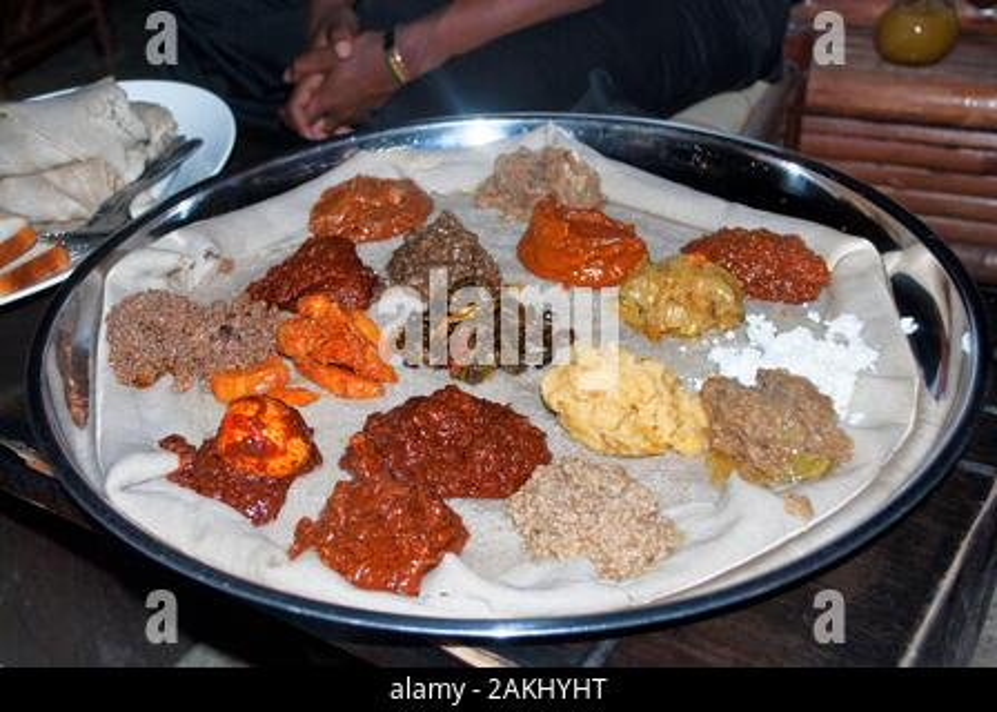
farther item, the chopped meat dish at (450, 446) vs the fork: The fork.
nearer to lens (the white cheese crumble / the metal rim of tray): The metal rim of tray.
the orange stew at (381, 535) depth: 0.789 m.
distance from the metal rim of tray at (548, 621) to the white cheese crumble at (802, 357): 0.251 m.
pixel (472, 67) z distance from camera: 1.216 m.
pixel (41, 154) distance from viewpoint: 1.073 m.
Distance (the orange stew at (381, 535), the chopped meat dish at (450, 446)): 0.078 m.
